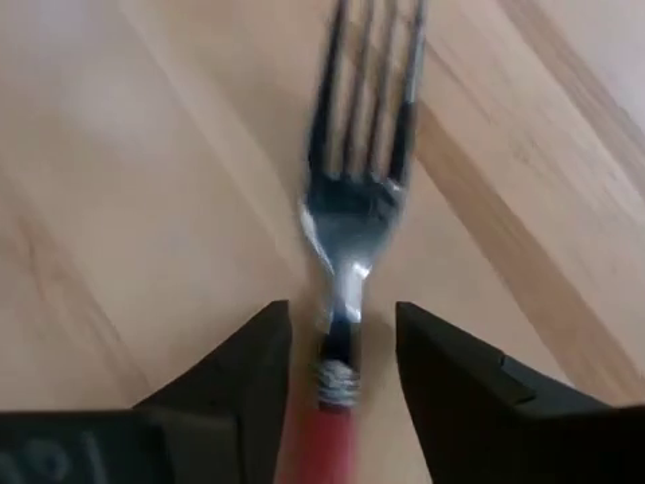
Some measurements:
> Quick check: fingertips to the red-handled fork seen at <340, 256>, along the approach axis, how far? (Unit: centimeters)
Approximately 0.6 centimeters.
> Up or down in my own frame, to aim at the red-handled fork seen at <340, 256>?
Nudge it up.
